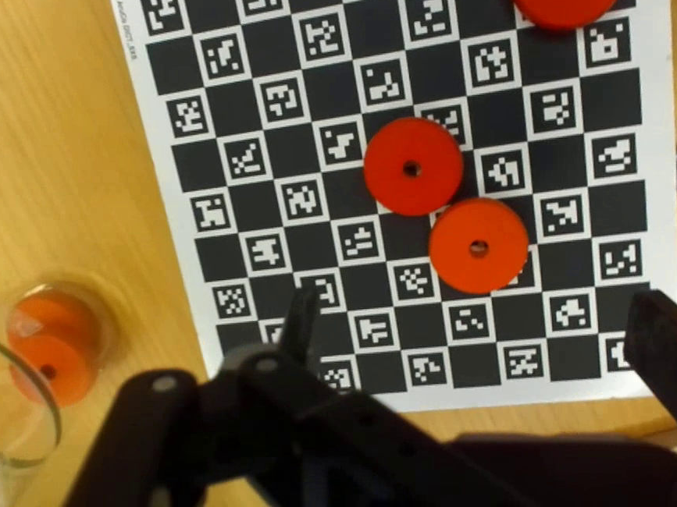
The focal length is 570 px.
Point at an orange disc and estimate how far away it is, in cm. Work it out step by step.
Location: (478, 242)
Endpoints: (433, 262), (524, 228)
Size in the image = √((524 - 433)² + (262 - 228)²) = 97 px
Physical size ≈ 3.6 cm
Depth = focal length · physical size / size in the image = 570 · 3.6 / 97 = 21.2 cm
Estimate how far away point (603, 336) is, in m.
0.229
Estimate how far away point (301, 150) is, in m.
0.226
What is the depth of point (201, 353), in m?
0.265
